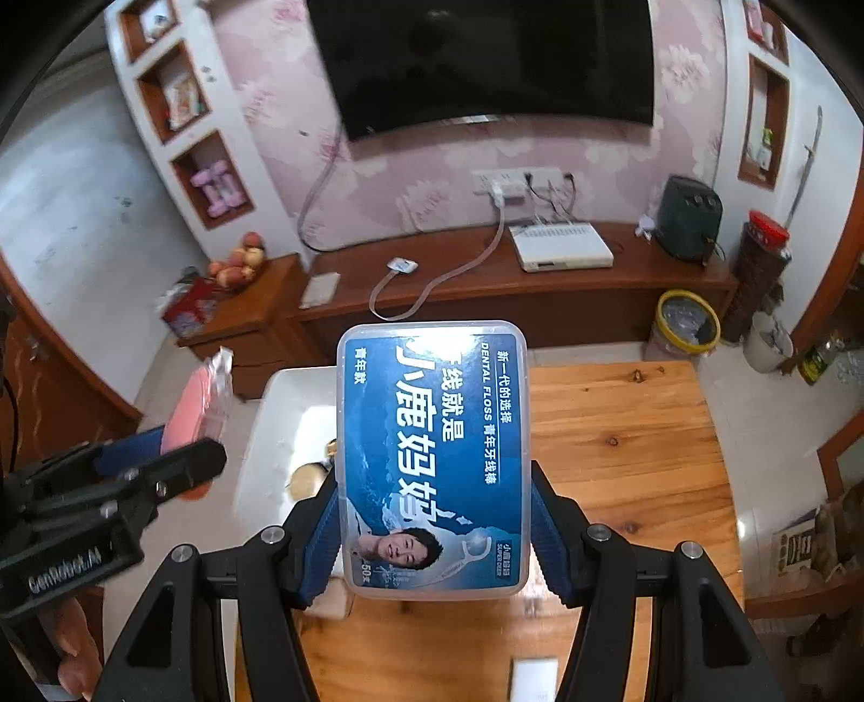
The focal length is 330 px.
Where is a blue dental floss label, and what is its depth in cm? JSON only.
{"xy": [433, 457], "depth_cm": 7.9}
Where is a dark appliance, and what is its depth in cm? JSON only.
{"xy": [691, 208], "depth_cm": 74.5}
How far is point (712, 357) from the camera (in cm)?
104.9
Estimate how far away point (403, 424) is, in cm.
8.0
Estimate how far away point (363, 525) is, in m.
0.080
